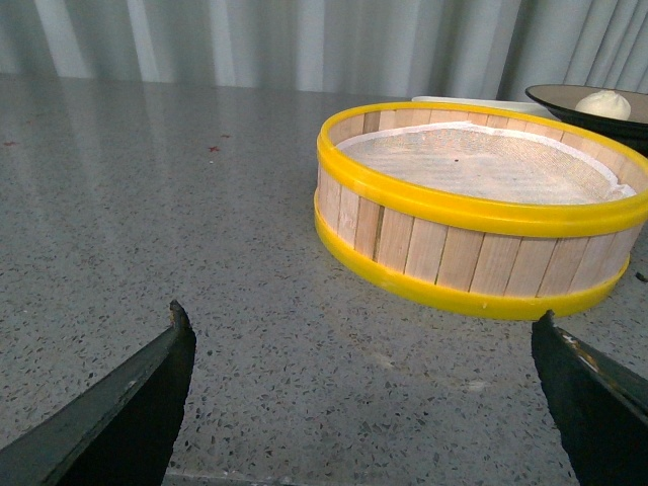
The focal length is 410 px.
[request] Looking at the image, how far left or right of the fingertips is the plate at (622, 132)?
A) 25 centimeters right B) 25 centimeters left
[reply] A)
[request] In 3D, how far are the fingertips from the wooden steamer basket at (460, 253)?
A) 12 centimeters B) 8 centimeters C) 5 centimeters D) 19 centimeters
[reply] A)
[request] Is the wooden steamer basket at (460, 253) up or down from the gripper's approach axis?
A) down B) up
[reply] A)
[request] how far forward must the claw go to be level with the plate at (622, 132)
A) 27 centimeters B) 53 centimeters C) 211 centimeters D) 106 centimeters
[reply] A)
